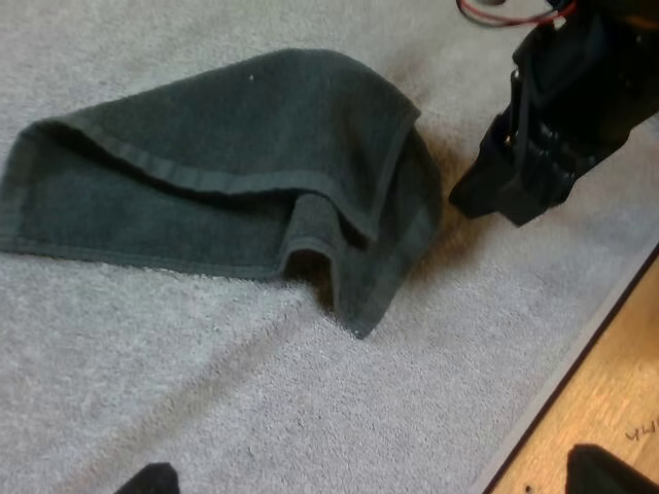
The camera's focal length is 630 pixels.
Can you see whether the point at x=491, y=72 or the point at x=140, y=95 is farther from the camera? The point at x=491, y=72
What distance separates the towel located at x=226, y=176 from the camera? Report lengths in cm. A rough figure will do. 36 centimeters
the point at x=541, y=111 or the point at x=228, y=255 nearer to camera The point at x=541, y=111
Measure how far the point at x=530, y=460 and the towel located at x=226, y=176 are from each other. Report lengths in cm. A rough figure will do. 23 centimeters
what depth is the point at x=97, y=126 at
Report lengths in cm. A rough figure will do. 35 centimeters
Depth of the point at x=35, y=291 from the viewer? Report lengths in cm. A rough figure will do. 31 centimeters
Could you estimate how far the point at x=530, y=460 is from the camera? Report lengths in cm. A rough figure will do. 35 centimeters
